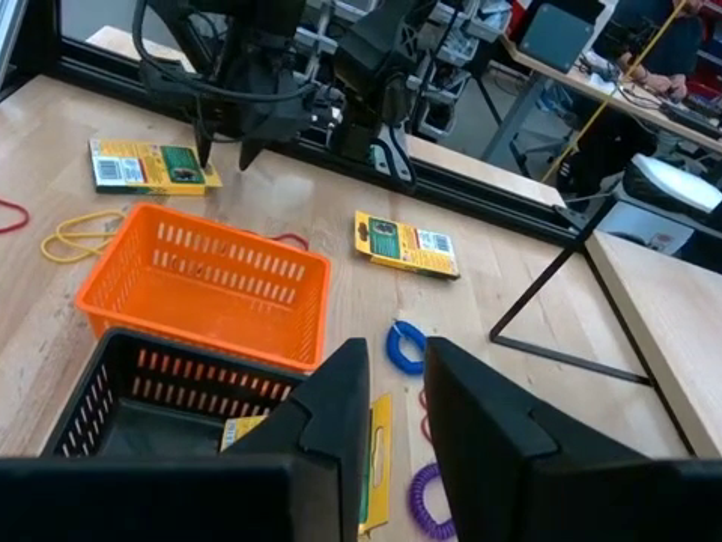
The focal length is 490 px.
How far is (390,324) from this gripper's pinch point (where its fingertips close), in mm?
345

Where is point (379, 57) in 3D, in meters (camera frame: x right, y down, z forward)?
(0.019, -0.220, 0.502)

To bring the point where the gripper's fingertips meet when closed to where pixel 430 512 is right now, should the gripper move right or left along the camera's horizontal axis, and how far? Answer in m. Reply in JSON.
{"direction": "right", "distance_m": 0.040}

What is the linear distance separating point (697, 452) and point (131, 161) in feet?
1.625

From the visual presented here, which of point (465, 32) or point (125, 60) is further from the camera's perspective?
point (465, 32)

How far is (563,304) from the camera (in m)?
0.589

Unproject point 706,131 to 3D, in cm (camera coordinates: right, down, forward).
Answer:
(161.1, -65.0, 229.5)

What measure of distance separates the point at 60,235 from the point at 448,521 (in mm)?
364

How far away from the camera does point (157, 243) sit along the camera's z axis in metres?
0.375

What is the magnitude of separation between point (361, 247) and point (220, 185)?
0.159 meters

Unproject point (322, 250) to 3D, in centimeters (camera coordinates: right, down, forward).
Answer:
(-3.9, -2.1, 49.2)

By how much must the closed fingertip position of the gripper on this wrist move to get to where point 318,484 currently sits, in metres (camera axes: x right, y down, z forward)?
(-0.011, 0.000, -0.067)

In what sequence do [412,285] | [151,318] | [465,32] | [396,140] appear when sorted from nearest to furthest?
1. [151,318]
2. [412,285]
3. [396,140]
4. [465,32]

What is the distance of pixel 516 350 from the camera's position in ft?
1.624

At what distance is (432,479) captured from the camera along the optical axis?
0.349 meters

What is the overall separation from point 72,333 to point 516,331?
40.9cm

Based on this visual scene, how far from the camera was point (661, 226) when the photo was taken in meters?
0.401

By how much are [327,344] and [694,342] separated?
0.264m

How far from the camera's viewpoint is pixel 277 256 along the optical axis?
38.6 cm

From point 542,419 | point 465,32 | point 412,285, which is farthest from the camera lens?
point 465,32

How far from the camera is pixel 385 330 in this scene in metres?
0.443

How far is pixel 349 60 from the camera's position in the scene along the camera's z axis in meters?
0.516

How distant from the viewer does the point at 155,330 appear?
0.285 m

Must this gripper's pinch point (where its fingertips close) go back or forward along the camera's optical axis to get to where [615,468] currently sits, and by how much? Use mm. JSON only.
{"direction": "back", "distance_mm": 67}

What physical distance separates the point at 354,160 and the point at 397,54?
143 millimetres

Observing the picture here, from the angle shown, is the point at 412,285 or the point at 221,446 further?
the point at 412,285

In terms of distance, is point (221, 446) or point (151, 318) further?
point (151, 318)
